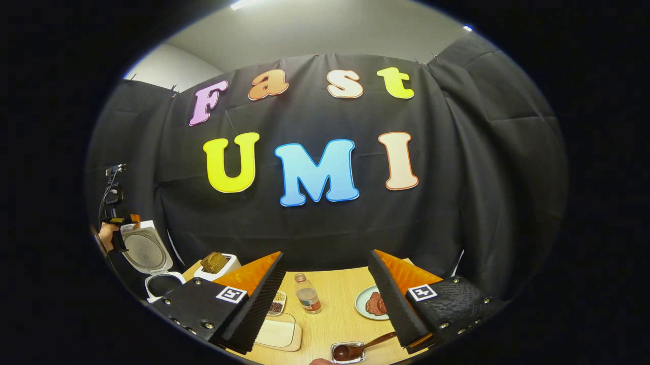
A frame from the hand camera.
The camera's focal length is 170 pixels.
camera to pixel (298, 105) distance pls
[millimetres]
Roughly 707 millimetres from the viewpoint.
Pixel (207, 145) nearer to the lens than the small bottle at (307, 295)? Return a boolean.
False
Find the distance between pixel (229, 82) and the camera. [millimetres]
Pixel (229, 82) sits about 673 millimetres away.
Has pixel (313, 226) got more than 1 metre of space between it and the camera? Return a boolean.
False
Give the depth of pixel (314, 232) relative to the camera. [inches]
About 29.0 inches.
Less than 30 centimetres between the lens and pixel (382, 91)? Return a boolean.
False
